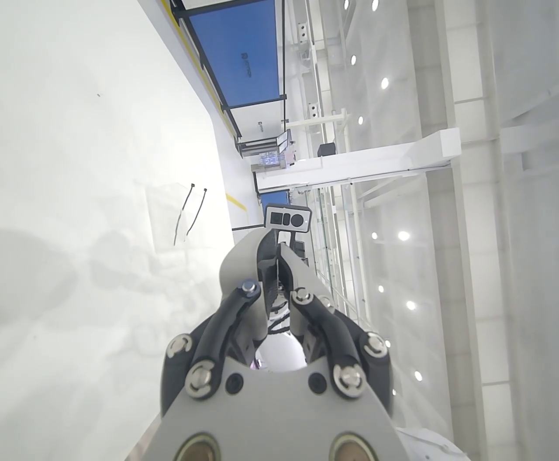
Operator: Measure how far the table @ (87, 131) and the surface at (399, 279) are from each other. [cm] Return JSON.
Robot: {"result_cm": 455}
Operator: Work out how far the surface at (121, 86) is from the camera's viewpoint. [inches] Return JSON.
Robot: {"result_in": 10}
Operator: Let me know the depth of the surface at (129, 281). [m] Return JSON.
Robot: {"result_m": 0.22}
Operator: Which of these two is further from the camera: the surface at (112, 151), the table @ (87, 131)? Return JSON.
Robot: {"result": "surface at (112, 151)"}
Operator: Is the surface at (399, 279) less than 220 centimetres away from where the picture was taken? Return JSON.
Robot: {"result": false}
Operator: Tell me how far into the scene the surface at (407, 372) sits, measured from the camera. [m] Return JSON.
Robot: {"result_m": 3.78}
